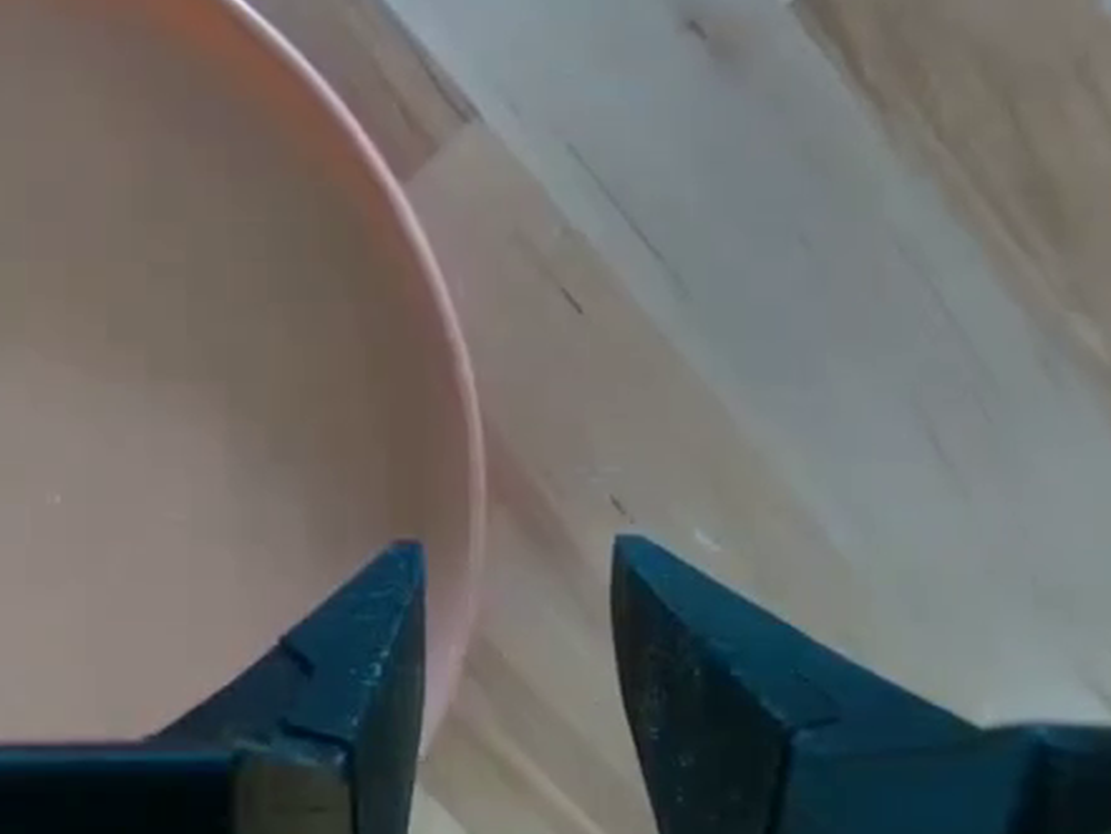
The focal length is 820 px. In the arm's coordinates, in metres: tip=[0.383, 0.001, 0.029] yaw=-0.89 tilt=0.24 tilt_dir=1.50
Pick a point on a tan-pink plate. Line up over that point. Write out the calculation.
Tan-pink plate: pixel (51, 409)
Where the gripper would land: (539, 501)
Gap right in the image: about -0.091 m
Gap up in the image: about 0.015 m
Image right, in the arm's axes = (cos(yaw), sin(yaw)) = (cos(-0.89), sin(-0.89)) = (0.629, -0.777)
Image up, in the arm's axes = (-sin(yaw), cos(yaw)) = (0.777, 0.629)
Move = gap right * image right + gap up * image up = -0.091 * (0.629, -0.777) + 0.015 * (0.777, 0.629) = (-0.046, 0.080) m
Goal = tip + move = (0.383, 0.001) + (-0.046, 0.080) = (0.337, 0.081) m
Distance to move = sqrt((-0.046)^2 + 0.080^2) = 0.092 m
Lined up already (within 0.02 m)? 0.092 >= 0.02, so no
